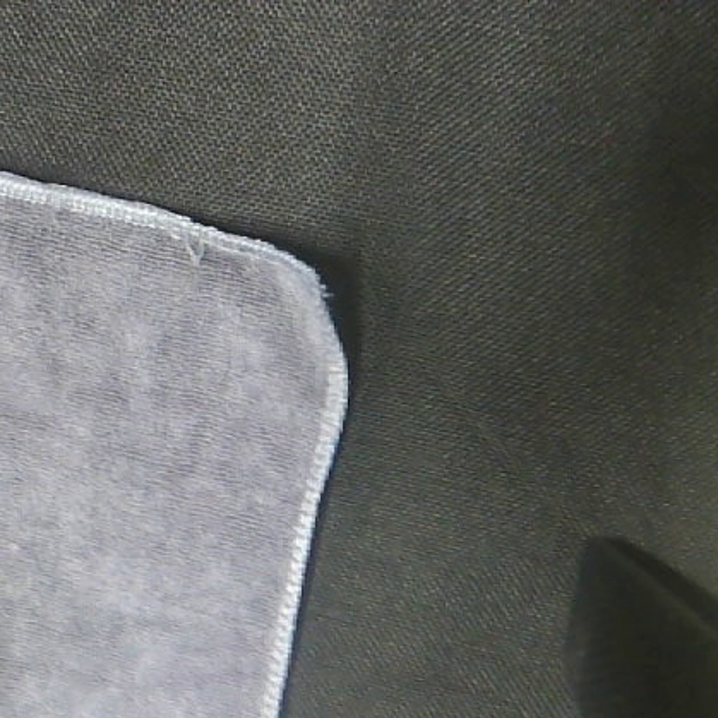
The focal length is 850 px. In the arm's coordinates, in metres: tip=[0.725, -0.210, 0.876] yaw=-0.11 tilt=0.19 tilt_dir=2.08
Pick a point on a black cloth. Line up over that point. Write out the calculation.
Black cloth: pixel (550, 204)
Where the gripper would land: (313, 398)
Error right in the picture: about 0.061 m
Error up in the picture: about 0.054 m
Picture right, in the arm's axes = (cos(yaw), sin(yaw)) = (cos(-0.11), sin(-0.11)) = (0.994, -0.110)
Picture up, in the arm's axes = (-sin(yaw), cos(yaw)) = (0.110, 0.994)
Move = error right * picture right + error up * picture up = 0.061 * (0.994, -0.110) + 0.054 * (0.110, 0.994) = (0.067, 0.047) m
New position = tip + move = (0.725, -0.210) + (0.067, 0.047) = (0.792, -0.163) m
Distance to move = sqrt(0.067^2 + 0.047^2) = 0.082 m
Already lined up (within 0.02 m)? 0.082 >= 0.02, so no
